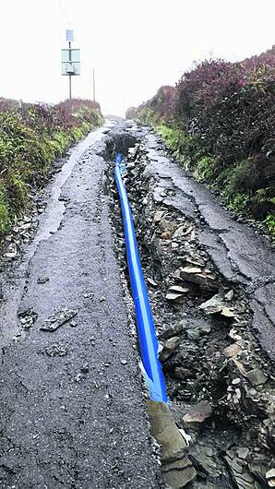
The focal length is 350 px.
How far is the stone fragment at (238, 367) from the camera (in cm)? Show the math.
Opposite edges: (233, 357), (244, 375)
Physical size ≈ 21.6 cm
Apparent size = √((244 − 233)² + (375 − 357)²) = 21 px
Depth = focal length × physical size ÷ apparent size = 350 × 21.6 ÷ 21 = 360.0 cm
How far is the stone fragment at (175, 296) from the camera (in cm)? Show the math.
Opposite edges: (165, 295), (180, 297)
Physical size ≈ 23.3 cm
Apparent size = √((180 − 165)² + (297 − 295)²) = 15 px
Depth = focal length × physical size ÷ apparent size = 350 × 23.3 ÷ 15 = 543.7 cm
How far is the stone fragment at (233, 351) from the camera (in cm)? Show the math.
Opposite edges: (223, 350), (240, 350)
Physical size ≈ 18.9 cm
Apparent size = 240 − 223 = 17 px
Depth = focal length × physical size ÷ apparent size = 350 × 18.9 ÷ 17 = 389.1 cm
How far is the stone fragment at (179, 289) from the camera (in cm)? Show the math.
Opposite edges: (169, 288), (188, 290)
Physical size ≈ 30.8 cm
Apparent size = √((188 − 169)² + (290 − 288)²) = 19 px
Depth = focal length × physical size ÷ apparent size = 350 × 30.8 ÷ 19 = 567.4 cm
